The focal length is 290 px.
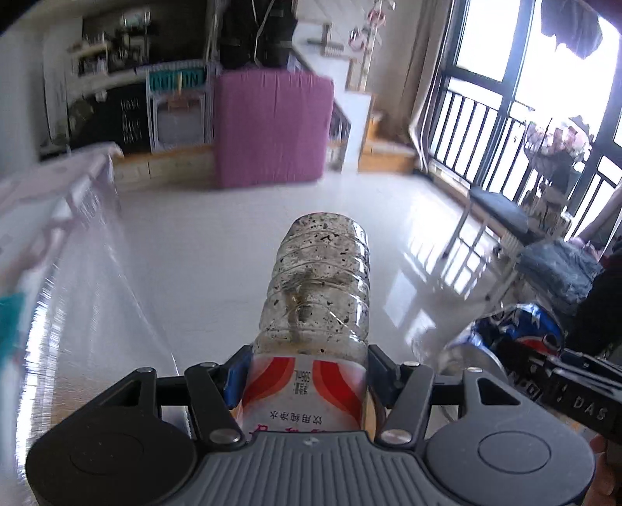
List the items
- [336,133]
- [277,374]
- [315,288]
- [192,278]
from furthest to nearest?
[336,133]
[192,278]
[315,288]
[277,374]

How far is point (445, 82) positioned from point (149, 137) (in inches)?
100.28

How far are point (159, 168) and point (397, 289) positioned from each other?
1.698 metres

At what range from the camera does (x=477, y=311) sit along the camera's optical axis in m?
1.296

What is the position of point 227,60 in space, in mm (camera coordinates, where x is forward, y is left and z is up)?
(1311, 504, 1332)

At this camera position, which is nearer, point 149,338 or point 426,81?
point 149,338

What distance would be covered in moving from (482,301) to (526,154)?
0.839 meters

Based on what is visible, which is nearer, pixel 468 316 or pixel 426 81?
pixel 468 316

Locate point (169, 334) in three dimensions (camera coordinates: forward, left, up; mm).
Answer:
(972, 526, -193)

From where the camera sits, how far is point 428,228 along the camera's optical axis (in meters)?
1.803

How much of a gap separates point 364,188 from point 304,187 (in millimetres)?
473

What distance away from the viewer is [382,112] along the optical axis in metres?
2.438

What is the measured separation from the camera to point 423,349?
1.088 meters

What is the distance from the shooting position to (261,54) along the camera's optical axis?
53.11 inches

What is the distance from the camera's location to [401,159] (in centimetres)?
236.0

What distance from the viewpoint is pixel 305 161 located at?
6.053 ft

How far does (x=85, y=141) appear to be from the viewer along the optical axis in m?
1.360

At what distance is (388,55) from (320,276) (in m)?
2.895

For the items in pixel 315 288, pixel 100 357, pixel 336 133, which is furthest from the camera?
pixel 336 133

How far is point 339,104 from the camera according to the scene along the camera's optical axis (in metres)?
1.827

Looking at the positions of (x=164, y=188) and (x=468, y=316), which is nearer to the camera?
(x=468, y=316)

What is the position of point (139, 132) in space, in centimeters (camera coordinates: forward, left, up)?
(150.3, 114.9, 99.8)

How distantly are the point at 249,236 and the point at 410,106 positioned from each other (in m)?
2.089
